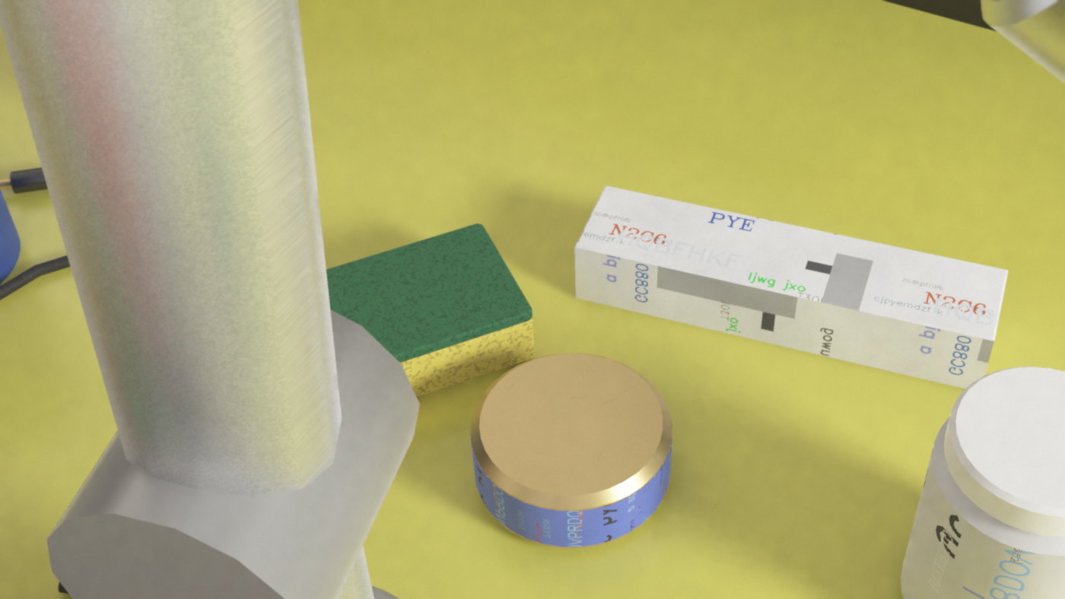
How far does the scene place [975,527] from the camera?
1.639 feet

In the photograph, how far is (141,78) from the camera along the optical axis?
28.2 cm

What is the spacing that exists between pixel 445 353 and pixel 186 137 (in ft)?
1.182

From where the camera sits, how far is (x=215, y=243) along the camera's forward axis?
1.044ft

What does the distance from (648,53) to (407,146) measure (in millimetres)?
158

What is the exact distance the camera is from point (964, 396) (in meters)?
0.515

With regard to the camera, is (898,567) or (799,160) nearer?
(898,567)

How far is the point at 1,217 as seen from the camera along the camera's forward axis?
71.9 cm

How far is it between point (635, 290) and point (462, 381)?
0.307 feet

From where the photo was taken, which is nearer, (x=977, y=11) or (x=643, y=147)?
(x=643, y=147)

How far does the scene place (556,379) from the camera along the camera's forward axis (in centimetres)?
62.1

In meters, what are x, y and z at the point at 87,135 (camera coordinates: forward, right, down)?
(0.295, -0.091, -0.034)

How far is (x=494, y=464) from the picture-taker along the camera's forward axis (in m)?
0.590

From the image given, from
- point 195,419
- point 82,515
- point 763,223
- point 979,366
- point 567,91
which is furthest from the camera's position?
point 567,91

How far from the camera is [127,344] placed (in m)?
0.343

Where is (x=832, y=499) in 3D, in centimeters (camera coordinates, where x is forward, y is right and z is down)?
(61.4, 12.8, 8.5)

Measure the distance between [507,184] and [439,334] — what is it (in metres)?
0.146
